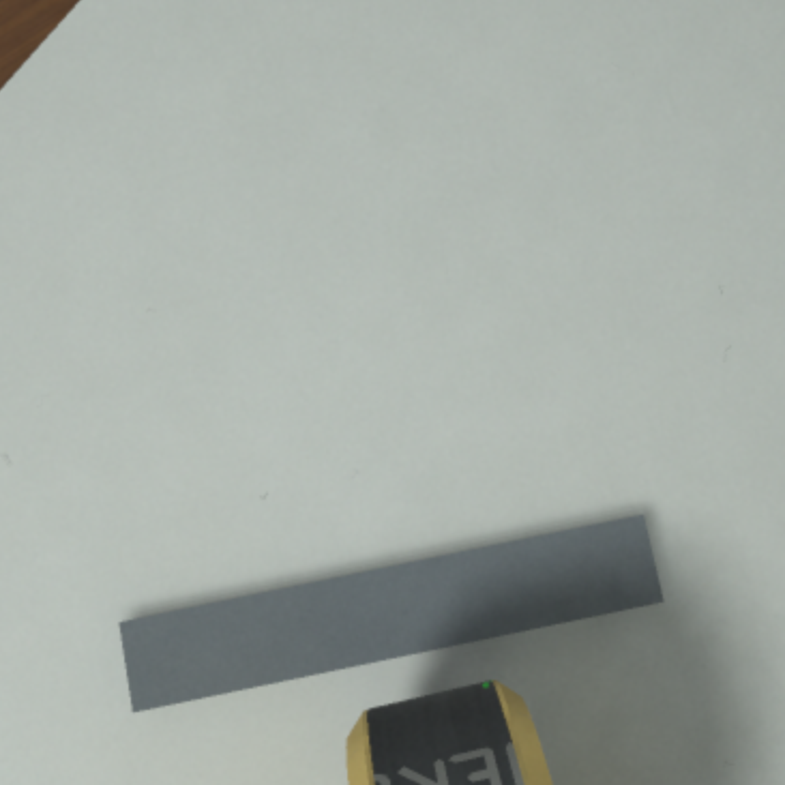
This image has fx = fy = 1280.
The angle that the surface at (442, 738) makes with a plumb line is 29°.
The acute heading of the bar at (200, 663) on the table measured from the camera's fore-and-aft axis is 84°.
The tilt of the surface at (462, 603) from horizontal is 0°.
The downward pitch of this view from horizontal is 82°.
